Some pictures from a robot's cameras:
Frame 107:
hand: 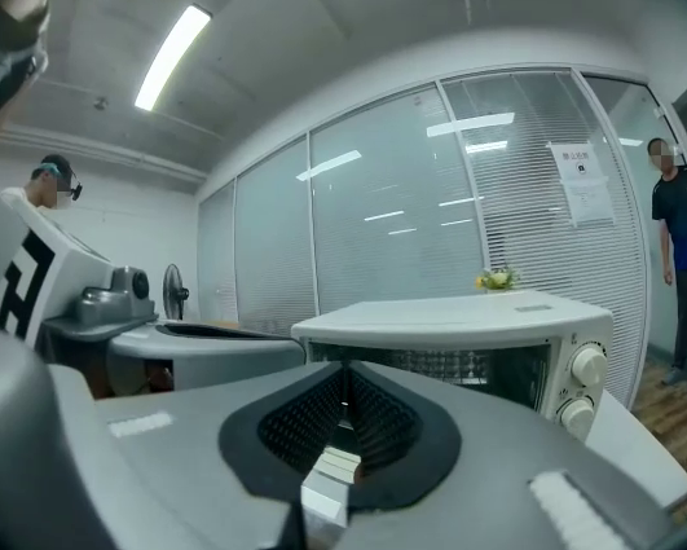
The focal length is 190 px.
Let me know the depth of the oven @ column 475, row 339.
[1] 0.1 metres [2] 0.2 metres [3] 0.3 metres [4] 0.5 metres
2
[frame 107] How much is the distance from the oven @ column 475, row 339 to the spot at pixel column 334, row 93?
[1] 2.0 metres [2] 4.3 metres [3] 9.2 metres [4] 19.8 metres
1
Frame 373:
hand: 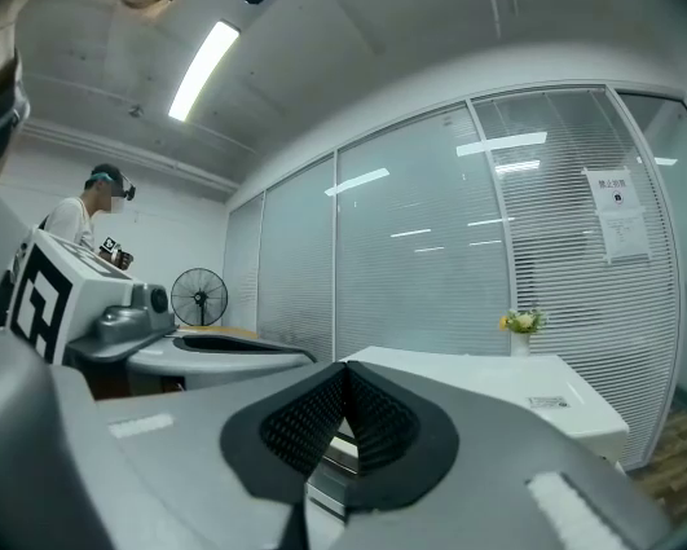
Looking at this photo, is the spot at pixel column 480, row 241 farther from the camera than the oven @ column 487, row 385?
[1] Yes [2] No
1
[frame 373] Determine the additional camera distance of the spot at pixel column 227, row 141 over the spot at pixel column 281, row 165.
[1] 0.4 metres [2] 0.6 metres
1
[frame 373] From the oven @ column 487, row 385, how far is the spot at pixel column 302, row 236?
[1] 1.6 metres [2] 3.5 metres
1
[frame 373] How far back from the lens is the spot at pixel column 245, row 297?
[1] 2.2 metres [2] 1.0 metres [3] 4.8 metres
1
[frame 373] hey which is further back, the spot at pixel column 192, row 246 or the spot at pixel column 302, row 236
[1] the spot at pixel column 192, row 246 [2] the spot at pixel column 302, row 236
1
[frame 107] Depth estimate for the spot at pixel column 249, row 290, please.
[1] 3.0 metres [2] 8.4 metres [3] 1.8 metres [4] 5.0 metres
3
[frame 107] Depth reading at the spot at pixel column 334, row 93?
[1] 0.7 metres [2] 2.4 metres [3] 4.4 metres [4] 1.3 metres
4
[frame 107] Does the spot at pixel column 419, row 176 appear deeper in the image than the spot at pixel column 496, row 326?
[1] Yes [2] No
1
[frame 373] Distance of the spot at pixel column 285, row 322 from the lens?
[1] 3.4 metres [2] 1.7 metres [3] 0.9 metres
2
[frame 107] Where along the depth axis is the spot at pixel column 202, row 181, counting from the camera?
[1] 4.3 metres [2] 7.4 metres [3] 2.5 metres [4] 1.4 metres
3
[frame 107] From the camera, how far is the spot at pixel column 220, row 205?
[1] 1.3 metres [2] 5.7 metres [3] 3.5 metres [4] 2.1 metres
4
